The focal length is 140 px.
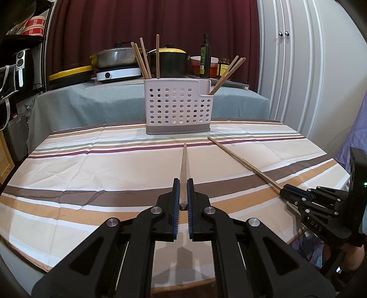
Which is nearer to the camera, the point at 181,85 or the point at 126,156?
the point at 126,156

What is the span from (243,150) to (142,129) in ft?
0.928

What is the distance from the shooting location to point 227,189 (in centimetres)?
21.3

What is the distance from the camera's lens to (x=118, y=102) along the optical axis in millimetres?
516

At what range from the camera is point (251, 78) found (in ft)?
3.072

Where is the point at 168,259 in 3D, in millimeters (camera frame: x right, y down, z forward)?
(-16, 118, 116)

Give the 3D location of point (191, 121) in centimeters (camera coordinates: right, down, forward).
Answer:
(2.2, -7.3, 37.9)

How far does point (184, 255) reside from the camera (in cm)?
12.0

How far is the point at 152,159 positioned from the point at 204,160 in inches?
4.04

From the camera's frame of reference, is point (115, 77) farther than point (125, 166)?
Yes

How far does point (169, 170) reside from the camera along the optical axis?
0.248 meters

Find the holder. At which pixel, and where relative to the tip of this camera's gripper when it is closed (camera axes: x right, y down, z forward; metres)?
(179,105), offset (-0.011, -0.142, 0.218)

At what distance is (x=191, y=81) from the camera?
1.048 feet

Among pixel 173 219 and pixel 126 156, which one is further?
pixel 126 156

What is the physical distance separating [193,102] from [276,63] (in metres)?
0.989

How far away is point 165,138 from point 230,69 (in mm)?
249

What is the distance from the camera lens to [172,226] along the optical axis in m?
0.068

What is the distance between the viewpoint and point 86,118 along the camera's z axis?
1.661 ft
